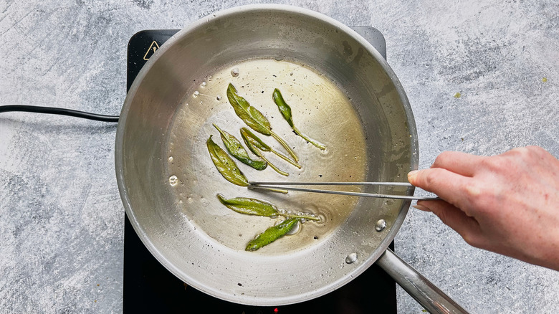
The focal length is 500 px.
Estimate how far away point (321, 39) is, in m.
0.482
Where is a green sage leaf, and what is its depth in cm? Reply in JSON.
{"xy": [254, 118], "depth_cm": 49.9}
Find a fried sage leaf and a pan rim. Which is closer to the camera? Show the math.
Fried sage leaf: at (261, 208), depth ≈ 48.5 cm
Pan rim: at (145, 73), depth ≈ 43.4 cm
Compare the depths: 43.4 < 48.5
Answer: pan rim
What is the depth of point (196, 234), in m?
0.487
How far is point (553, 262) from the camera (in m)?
0.352
